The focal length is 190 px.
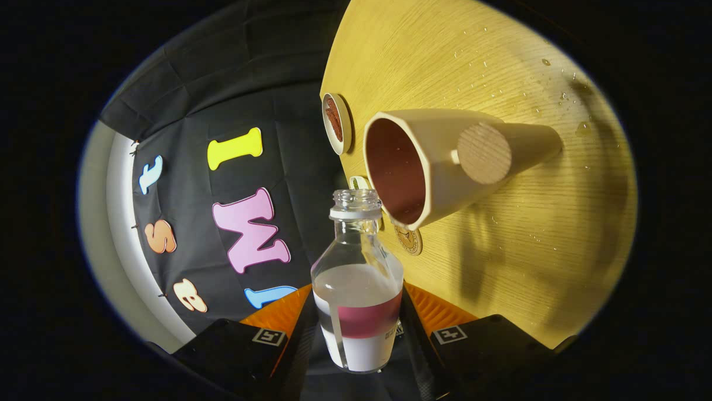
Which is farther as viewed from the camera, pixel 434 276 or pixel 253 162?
pixel 253 162

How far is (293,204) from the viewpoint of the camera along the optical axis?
2.467 ft

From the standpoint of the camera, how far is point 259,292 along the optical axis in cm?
68.3

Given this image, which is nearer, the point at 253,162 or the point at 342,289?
the point at 342,289

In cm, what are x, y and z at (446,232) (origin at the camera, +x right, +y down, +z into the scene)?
(14.4, 5.8, 27.9)

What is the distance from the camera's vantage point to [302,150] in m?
0.782

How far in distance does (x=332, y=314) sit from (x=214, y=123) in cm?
108.1

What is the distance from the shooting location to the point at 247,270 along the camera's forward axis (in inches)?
26.92

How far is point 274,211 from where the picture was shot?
2.411 ft

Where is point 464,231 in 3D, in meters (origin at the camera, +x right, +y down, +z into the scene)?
(0.154, 0.050, 0.238)

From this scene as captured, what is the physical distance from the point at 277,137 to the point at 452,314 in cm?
88.9

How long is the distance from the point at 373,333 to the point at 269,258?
737 millimetres

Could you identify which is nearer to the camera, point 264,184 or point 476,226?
point 476,226

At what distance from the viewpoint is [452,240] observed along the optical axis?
0.268m

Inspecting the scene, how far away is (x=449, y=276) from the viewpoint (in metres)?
0.289

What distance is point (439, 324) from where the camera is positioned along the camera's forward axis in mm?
76

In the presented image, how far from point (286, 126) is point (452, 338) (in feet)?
3.051
